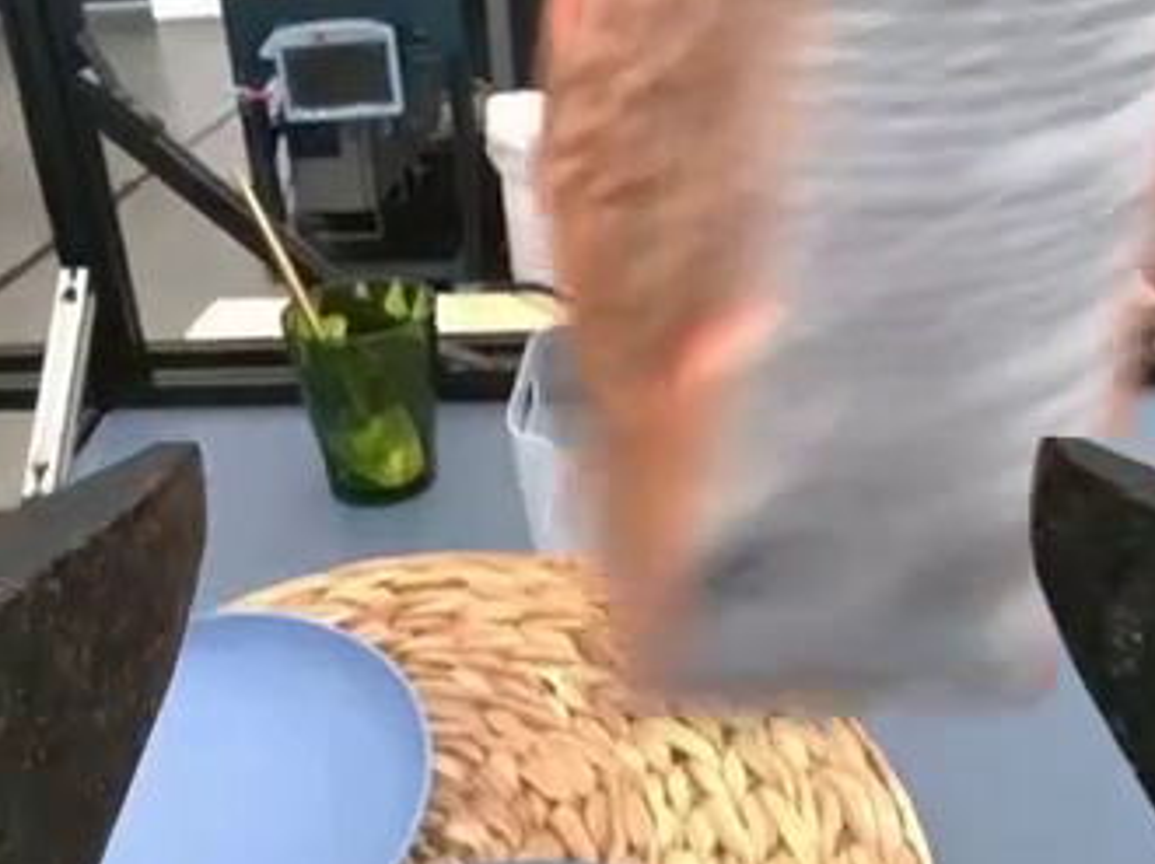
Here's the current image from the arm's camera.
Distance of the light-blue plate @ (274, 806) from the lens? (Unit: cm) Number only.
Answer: 42.3
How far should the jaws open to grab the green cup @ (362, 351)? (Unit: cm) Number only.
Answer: 7.2
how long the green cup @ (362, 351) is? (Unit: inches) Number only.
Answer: 5.0
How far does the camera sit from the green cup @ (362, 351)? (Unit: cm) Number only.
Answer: 61.3
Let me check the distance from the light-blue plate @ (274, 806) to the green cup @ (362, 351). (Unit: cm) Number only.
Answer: 24.9
